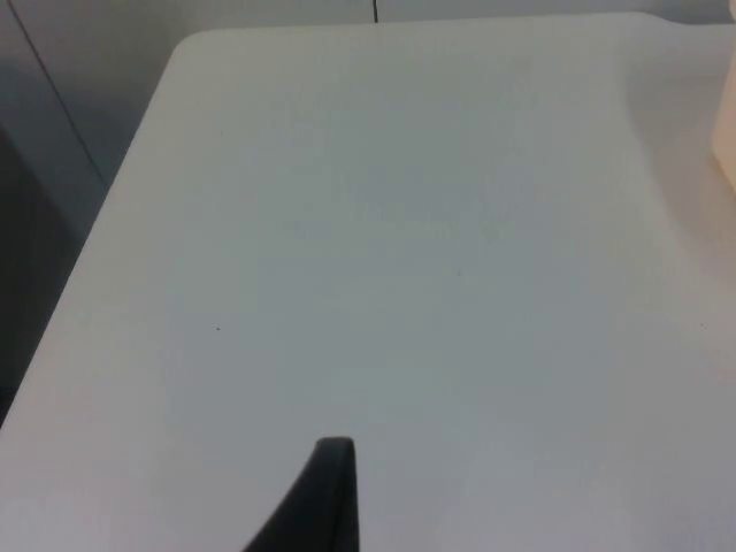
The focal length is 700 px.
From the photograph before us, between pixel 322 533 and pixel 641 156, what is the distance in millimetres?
535

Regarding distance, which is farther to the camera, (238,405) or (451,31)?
(451,31)

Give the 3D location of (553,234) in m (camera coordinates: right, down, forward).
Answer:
(0.134, -0.041, 0.524)

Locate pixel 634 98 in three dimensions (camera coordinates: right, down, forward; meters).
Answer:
(0.232, -0.169, 0.630)

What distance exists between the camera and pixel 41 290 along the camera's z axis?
3.717 ft

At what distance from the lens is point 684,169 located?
1.839ft

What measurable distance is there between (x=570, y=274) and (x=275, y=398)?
0.726 feet

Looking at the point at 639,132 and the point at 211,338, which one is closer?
the point at 211,338

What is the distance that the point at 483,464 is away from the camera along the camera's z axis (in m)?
0.40

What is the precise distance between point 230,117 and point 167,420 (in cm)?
32.9

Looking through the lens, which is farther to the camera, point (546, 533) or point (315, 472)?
point (546, 533)

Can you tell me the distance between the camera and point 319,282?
20.02 inches

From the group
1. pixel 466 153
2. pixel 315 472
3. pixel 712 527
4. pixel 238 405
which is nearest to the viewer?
pixel 315 472

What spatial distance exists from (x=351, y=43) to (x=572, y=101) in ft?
0.79

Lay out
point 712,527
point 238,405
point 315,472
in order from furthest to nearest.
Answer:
point 238,405
point 712,527
point 315,472

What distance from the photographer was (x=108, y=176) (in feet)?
3.15

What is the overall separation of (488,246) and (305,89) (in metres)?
0.28

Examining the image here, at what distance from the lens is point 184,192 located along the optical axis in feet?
1.94

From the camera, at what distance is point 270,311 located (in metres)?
0.49

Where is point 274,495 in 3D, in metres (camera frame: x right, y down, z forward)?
(-0.055, 0.116, 0.398)

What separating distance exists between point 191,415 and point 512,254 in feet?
0.82

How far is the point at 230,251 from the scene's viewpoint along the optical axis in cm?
53.8

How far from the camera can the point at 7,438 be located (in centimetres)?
43.6
